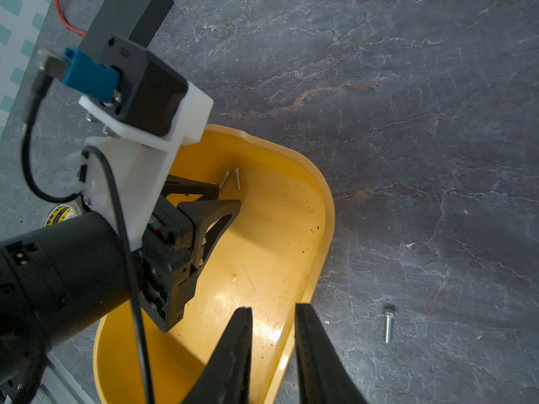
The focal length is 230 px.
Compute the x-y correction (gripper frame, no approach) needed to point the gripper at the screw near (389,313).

Right by 9.3 cm, down by 7.4 cm.

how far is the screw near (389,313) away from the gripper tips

13.5 cm.

